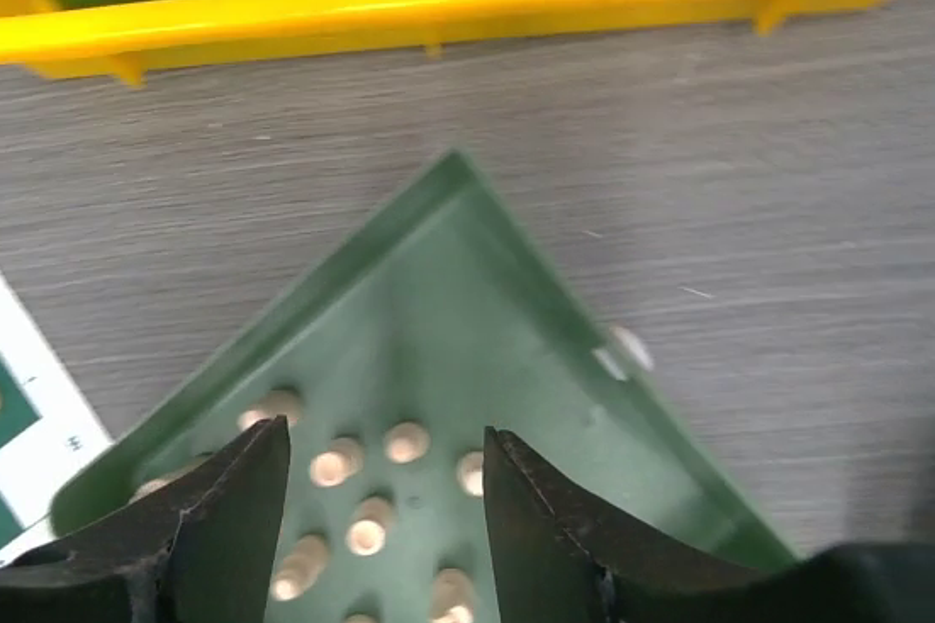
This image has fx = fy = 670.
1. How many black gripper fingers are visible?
Two fingers.
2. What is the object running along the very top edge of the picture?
It is the edge of a yellow plastic object that looks like a bin or tray.
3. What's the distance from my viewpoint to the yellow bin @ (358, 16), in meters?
0.22 meters.
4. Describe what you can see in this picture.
A black gripper is over a green tray holding several small light-brown pieces, on a grey wood-grain surface with part of a yellow plastic object at the top.
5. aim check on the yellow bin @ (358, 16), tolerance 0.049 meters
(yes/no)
Yes.
